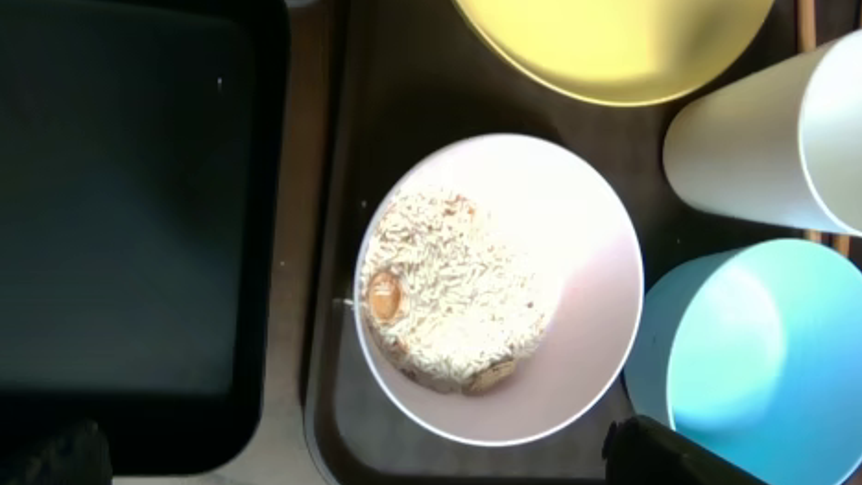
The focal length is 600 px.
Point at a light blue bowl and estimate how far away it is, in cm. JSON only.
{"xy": [759, 366], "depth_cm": 30.3}
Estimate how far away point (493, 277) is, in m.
0.267
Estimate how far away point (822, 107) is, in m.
0.252
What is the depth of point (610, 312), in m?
0.249
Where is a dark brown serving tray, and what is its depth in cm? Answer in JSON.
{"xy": [434, 91], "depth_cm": 26.8}
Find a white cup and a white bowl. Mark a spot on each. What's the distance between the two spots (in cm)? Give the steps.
White cup: pixel (853, 177), depth ≈ 24.3 cm
White bowl: pixel (549, 200), depth ≈ 26.0 cm
Difference across the image ≈ 12.0 cm
Depth difference = 26.0 - 24.3 = 1.7 cm
Total distance = √(difference across the image² + depth difference²) = √(12.0² + 1.7²) = 12.1 cm
